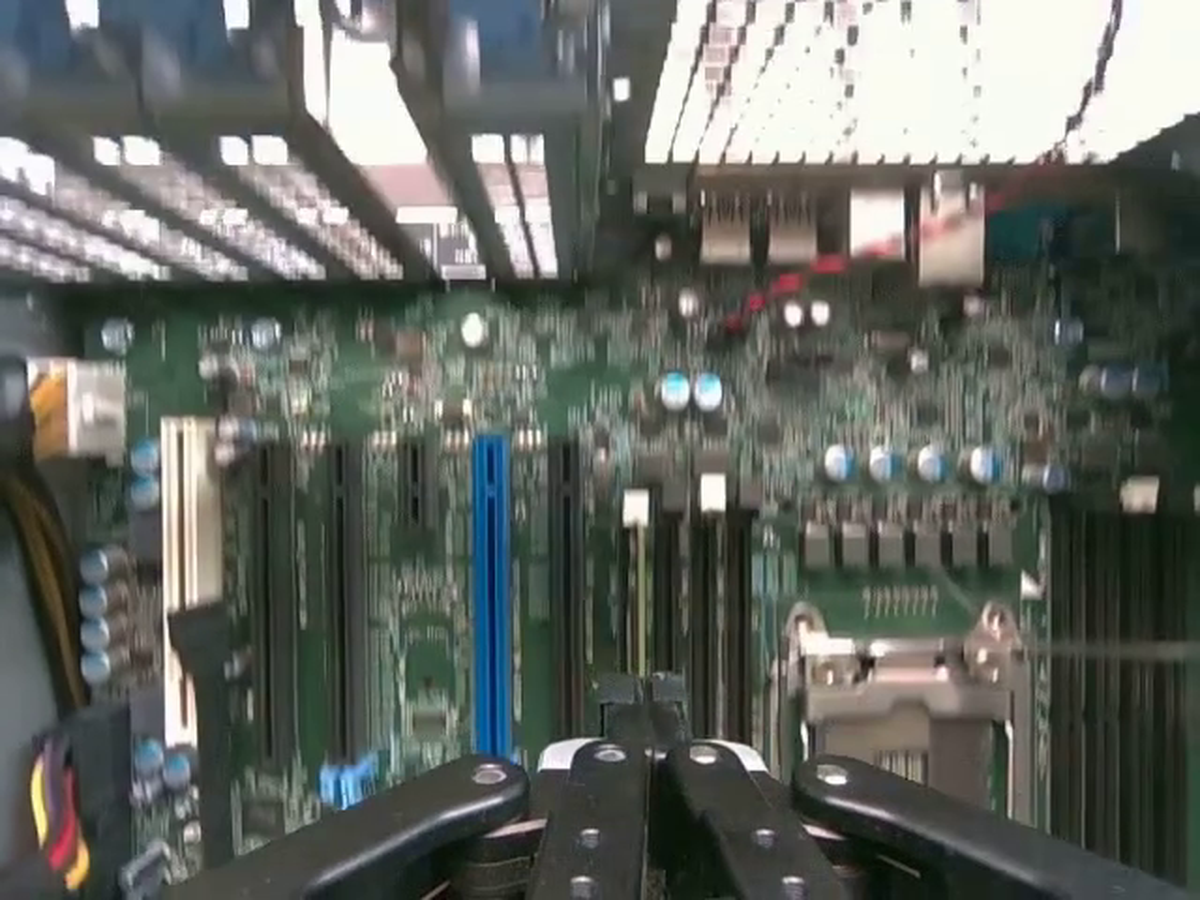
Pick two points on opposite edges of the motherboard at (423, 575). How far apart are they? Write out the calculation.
Physical size ~ 27.0 cm
Endpoints: (86, 586), (1046, 555)
Size in the image = sqrt((1046 - 86)**2 + (586 - 555)**2) = 961 px
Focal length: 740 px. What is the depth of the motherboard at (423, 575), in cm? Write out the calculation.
Distance = focal length * physical size / size in the image = 740 * 27.0 / 961 = 20.8 cm
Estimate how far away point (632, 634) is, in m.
0.20
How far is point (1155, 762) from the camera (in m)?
0.21
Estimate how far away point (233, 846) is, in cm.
20.6
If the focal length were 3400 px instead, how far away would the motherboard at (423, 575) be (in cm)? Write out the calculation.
Distance = focal length * physical size / size in the image = 3400 * 27.0 / 961 = 95.5 cm
